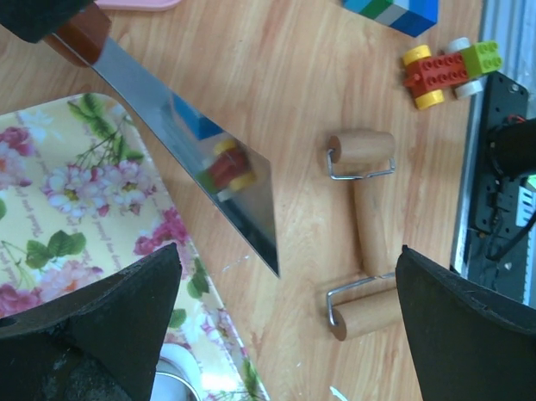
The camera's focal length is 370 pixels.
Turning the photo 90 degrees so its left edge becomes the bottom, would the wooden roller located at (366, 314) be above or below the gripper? above
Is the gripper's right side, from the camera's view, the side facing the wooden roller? yes
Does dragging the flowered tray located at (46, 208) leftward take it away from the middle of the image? yes
